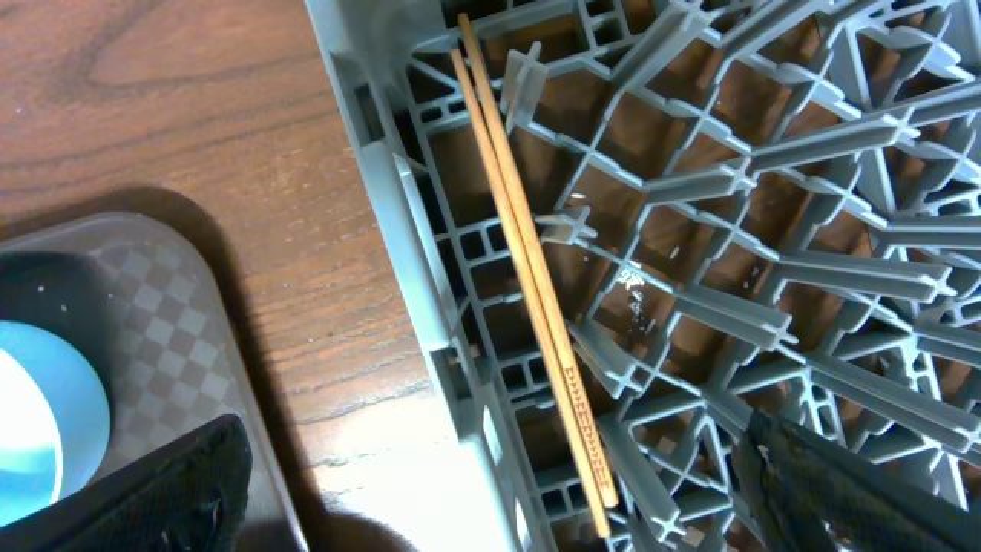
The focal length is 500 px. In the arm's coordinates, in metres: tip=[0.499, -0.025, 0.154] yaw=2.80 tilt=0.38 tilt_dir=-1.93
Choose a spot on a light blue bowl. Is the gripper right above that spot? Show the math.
Light blue bowl: at (52, 393)
Spot straight below the gripper: (485, 331)
Offset right in the picture ≈ -0.192 m
Offset up in the picture ≈ -0.024 m
Picture right, in the arm's axes = (cos(yaw), sin(yaw)) = (cos(2.80), sin(2.80)) = (-0.942, 0.335)
Picture up, in the arm's axes = (-sin(yaw), cos(yaw)) = (-0.335, -0.942)
Move = offset right * picture right + offset up * picture up = -0.192 * (-0.942, 0.335) + (-0.024) * (-0.335, -0.942) = (0.189, -0.042) m
New position = tip + move = (0.499, -0.025) + (0.189, -0.042) = (0.688, -0.067) m
Length of the move = sqrt(0.189^2 + (-0.042)^2) = 0.194 m
Lined up (within 0.02 m)? 0.194 >= 0.02, so no
